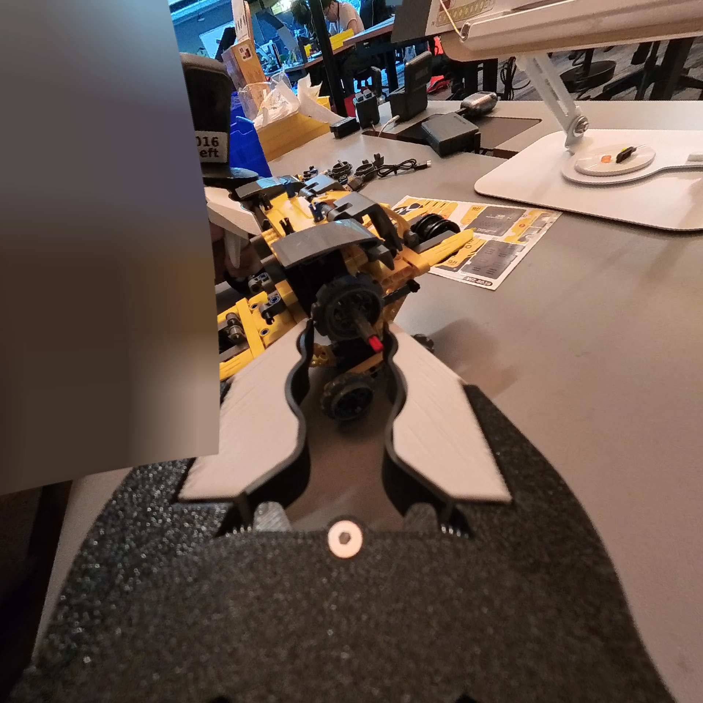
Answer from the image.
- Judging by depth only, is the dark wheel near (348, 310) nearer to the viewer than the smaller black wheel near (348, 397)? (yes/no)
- yes
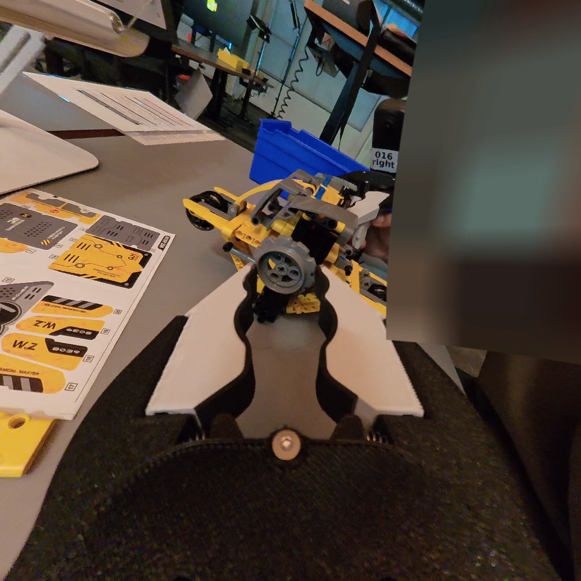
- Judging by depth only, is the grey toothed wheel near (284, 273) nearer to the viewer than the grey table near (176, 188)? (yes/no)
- yes
